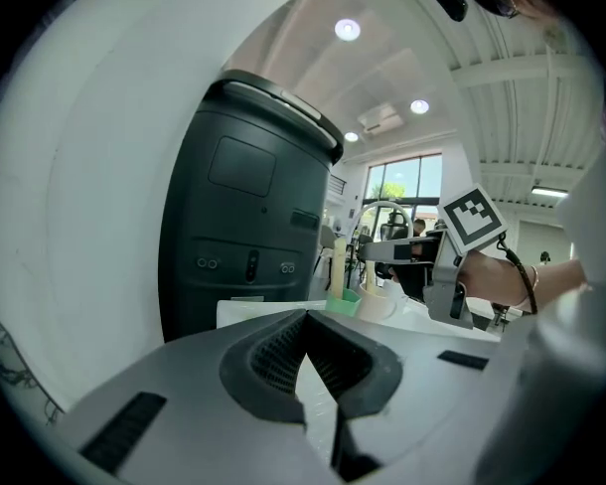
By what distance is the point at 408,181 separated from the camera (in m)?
4.542

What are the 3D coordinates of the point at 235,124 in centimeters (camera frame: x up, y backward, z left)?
(29.2, -29.5, 16.8)

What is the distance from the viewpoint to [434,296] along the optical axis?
144 millimetres

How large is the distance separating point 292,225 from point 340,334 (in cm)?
39.4

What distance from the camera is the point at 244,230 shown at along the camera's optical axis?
0.364 m

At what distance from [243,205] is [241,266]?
0.526ft

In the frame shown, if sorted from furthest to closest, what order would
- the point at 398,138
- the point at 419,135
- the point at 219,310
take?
the point at 398,138 → the point at 419,135 → the point at 219,310

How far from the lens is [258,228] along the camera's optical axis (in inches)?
15.11

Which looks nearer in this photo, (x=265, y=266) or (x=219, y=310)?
(x=219, y=310)

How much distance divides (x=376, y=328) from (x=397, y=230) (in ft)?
6.644

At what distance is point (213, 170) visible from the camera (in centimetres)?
29.6

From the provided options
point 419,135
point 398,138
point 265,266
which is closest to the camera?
point 265,266

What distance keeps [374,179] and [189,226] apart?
7.072 metres

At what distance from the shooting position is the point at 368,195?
239.93 inches

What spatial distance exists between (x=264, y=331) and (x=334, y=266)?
0.237 meters

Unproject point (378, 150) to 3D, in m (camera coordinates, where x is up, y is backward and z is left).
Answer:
(3.516, -4.808, -2.917)

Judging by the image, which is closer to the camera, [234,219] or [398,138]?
[234,219]

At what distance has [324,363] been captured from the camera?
78mm

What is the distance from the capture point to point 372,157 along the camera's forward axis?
549.0cm

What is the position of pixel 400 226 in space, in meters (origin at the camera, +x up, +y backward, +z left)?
(0.198, -1.662, -1.217)

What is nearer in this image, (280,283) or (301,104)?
(301,104)

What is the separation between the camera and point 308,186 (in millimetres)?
456

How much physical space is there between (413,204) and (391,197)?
951mm
